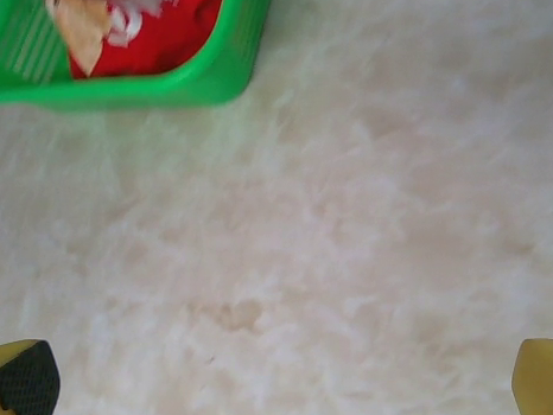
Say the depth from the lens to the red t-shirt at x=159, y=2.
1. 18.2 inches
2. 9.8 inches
1.
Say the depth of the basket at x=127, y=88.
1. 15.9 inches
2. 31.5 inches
1.
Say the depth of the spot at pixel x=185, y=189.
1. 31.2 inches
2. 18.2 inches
2.
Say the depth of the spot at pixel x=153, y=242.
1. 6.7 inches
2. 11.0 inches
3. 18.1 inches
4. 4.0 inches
3.
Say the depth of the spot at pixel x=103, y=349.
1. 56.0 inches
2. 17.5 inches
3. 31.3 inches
2.
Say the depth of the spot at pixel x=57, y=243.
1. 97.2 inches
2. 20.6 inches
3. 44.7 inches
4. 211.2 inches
2.
